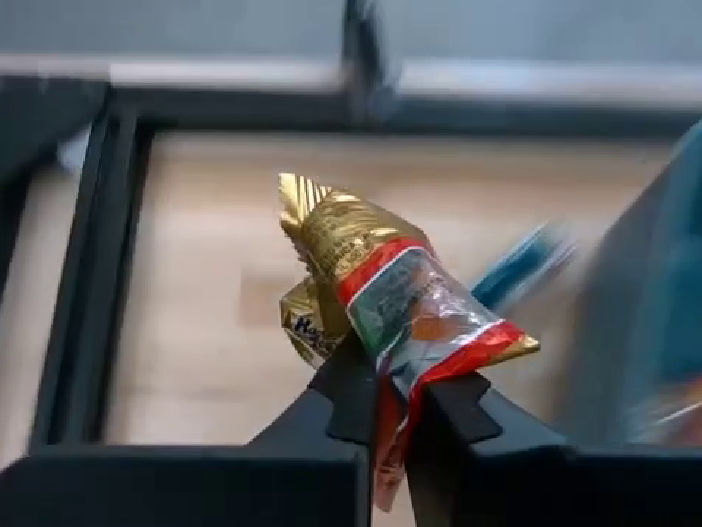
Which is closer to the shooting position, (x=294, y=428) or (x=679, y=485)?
(x=679, y=485)

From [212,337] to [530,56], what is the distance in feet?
0.720

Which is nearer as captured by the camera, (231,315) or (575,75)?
(231,315)

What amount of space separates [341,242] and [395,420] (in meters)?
0.037

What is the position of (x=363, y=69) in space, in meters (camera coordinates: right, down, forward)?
(0.006, -0.088, 0.216)

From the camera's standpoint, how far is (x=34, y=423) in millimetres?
178

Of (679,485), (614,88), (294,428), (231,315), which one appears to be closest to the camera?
(679,485)

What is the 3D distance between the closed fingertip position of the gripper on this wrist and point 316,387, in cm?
3.8

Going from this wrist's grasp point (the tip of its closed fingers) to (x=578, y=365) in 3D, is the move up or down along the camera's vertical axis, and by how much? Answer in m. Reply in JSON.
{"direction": "down", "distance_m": 0.024}

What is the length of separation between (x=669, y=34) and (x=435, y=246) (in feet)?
0.628

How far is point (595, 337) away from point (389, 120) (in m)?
0.134

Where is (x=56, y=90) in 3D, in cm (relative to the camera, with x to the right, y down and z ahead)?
(-13.9, -8.2, 22.0)

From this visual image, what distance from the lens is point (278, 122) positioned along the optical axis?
23.0 cm

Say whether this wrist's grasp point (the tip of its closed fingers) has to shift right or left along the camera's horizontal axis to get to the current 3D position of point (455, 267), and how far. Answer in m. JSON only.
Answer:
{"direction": "right", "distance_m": 0.040}

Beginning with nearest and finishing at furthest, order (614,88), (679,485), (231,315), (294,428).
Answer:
1. (679,485)
2. (294,428)
3. (231,315)
4. (614,88)

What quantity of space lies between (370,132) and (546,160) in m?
0.090

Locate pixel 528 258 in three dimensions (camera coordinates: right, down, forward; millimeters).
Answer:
(83, -2, 223)

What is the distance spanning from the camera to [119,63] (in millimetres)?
237

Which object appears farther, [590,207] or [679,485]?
[590,207]

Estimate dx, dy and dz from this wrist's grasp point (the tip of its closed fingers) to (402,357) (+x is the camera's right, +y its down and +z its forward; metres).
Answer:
(0.000, -0.004, -0.029)

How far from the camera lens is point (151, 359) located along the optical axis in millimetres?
202

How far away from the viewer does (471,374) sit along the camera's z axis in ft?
0.258

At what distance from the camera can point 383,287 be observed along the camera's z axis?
8.9 cm

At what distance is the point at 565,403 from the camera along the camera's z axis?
20.1 cm

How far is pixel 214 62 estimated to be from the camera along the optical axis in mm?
241

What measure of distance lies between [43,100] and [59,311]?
0.336 feet

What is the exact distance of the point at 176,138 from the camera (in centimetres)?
23.3
